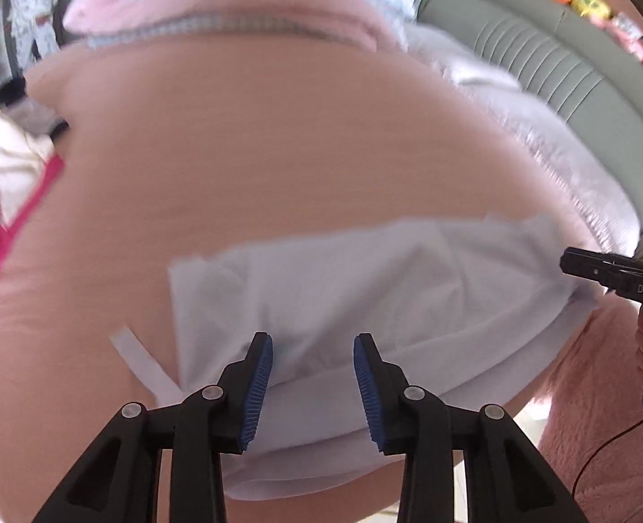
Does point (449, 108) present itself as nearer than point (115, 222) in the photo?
No

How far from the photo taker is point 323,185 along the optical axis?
0.821ft

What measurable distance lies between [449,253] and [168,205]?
242 mm

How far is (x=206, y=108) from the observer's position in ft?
0.95

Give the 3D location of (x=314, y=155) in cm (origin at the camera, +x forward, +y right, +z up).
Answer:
(27.1, -0.7, 10.9)

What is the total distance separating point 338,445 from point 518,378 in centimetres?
17.4

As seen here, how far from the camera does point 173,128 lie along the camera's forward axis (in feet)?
0.84

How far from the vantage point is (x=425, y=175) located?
0.30 meters

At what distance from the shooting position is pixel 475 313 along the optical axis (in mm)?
196

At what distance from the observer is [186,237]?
0.19 meters

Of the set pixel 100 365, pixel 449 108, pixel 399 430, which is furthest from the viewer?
pixel 449 108

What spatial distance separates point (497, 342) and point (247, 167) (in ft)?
0.88

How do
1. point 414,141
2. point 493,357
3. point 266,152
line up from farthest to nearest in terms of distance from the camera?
point 414,141 → point 266,152 → point 493,357

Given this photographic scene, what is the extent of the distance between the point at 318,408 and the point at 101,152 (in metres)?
0.33

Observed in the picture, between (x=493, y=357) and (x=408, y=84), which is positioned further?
(x=408, y=84)

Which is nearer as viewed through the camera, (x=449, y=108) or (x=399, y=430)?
(x=399, y=430)

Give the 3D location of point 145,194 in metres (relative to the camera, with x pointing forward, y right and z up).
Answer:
(0.204, -0.155, 0.060)

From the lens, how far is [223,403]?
0.07m

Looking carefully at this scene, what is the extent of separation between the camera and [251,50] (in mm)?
435

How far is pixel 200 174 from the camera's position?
228 mm

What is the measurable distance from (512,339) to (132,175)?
0.38 m

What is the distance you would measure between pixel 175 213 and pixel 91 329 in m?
0.11

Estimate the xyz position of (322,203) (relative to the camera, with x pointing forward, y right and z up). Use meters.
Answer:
(0.237, 0.001, 0.050)
